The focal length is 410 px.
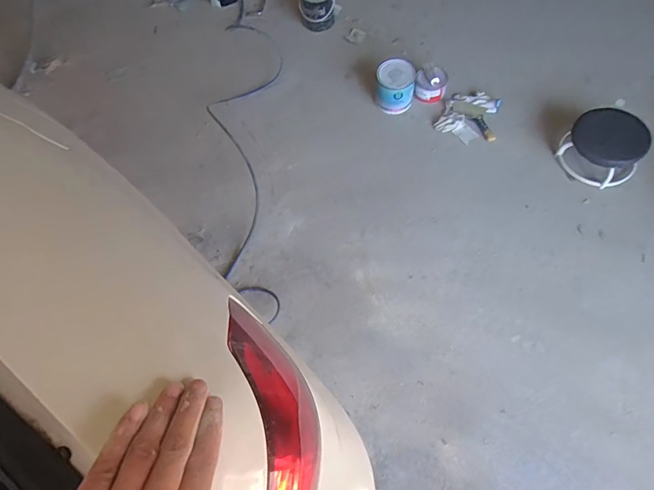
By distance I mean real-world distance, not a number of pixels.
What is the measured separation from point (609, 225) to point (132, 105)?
227.9cm

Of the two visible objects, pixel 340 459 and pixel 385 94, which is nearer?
pixel 340 459

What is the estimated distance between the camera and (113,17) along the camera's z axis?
205.0 centimetres

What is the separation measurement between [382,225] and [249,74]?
943 mm

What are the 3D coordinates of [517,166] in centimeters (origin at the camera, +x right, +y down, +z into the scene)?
(72.1, -29.8, 153.6)

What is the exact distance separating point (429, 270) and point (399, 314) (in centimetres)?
19.1

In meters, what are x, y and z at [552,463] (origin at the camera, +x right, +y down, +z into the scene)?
(0.618, 0.600, 1.113)

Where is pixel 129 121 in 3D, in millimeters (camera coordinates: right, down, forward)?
(-1069, -672, 2218)

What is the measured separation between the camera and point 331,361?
4.031ft

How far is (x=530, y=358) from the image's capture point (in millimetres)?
1253

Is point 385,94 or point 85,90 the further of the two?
point 85,90

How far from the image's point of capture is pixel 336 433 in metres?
0.59

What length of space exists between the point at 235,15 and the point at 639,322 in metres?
2.17

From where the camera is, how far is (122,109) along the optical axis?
2192mm

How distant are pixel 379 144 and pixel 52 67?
1685 mm

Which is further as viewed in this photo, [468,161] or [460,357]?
[468,161]

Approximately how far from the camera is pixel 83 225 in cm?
56.1

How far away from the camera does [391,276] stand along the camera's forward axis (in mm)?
1380

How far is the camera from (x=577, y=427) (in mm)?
1167

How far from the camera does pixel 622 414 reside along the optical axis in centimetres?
117.3

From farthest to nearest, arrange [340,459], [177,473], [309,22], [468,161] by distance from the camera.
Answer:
[309,22], [468,161], [340,459], [177,473]

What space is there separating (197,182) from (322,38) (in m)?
0.92

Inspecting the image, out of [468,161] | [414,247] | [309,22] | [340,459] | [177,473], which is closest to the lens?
[177,473]
